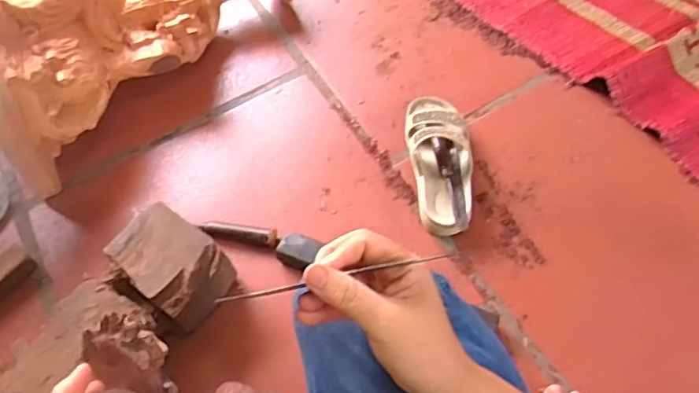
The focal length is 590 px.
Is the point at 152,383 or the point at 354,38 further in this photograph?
the point at 354,38

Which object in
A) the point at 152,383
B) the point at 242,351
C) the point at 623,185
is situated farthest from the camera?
the point at 623,185

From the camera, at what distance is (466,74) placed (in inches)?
38.25

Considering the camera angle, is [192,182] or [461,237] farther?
[192,182]

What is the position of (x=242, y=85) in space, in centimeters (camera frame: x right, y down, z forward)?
(-18.4, -19.1, 101.3)

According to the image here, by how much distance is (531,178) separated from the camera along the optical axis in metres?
0.869

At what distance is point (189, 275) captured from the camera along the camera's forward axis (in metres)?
0.727

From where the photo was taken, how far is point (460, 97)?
0.946 meters

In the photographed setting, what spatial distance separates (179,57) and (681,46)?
2.640ft

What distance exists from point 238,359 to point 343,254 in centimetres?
44.4

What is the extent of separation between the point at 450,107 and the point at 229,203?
1.202 feet

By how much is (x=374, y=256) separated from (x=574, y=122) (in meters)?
0.636

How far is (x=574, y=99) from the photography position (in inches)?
36.40

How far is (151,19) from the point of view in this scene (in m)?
0.975

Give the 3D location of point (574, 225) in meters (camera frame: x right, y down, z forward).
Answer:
(0.322, 0.041, 0.847)

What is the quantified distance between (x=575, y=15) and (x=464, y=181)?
0.418 metres

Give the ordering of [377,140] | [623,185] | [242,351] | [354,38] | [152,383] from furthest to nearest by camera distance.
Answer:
[354,38] → [377,140] → [623,185] → [242,351] → [152,383]

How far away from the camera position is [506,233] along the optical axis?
814mm

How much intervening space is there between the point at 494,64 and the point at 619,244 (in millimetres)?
352

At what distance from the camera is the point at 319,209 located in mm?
861

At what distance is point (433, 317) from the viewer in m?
0.372

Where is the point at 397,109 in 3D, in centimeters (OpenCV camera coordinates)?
(7.6, -13.9, 94.7)

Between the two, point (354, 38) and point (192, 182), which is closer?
point (192, 182)
